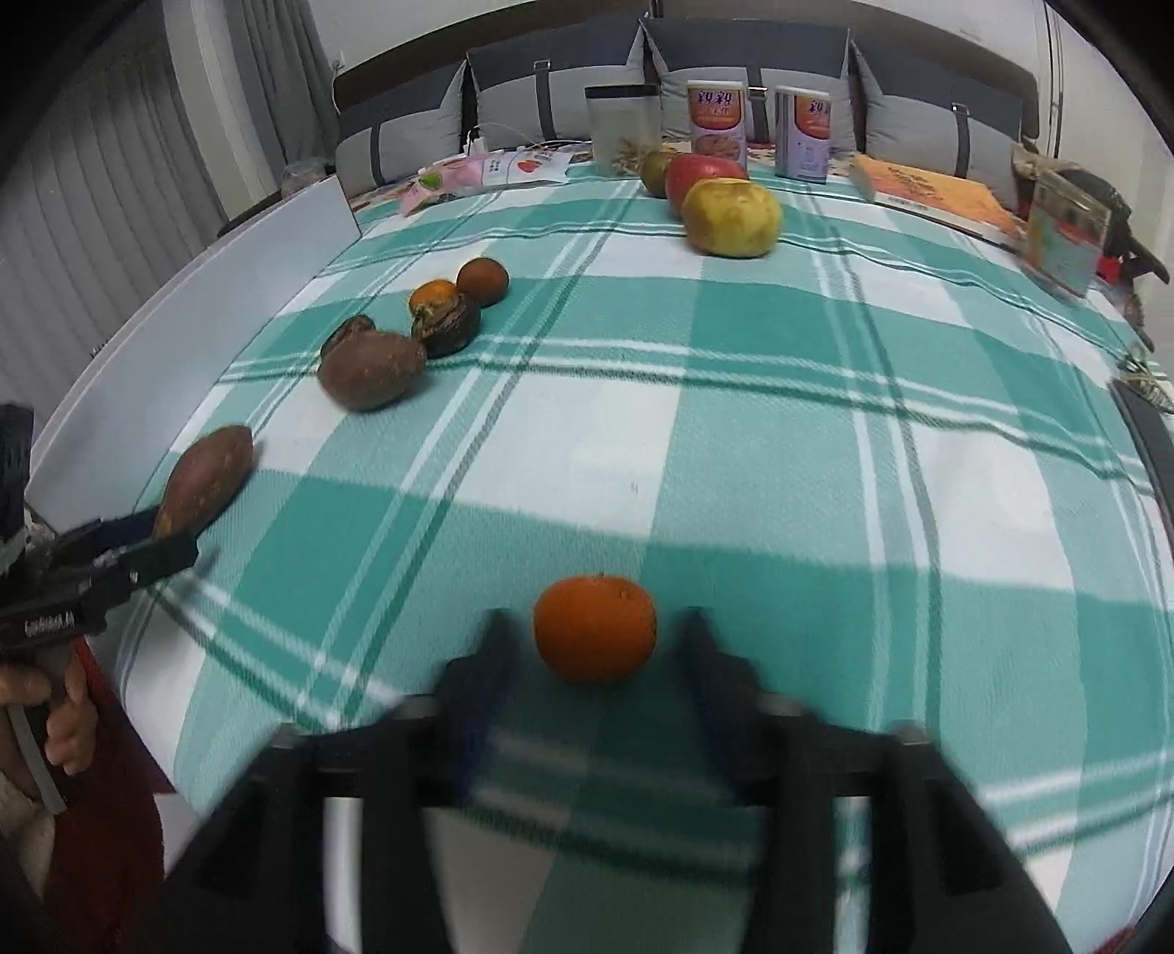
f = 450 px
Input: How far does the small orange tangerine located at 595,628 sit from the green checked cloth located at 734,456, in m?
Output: 0.089 meters
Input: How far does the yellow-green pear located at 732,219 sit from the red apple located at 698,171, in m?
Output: 0.078 meters
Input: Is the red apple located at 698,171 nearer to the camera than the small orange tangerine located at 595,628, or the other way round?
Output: the small orange tangerine
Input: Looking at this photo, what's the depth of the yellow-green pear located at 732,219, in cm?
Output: 22.4 centimeters
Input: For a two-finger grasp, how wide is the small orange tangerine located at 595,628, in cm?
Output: 3.0 centimeters
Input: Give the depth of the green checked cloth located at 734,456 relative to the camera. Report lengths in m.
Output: 0.158 meters
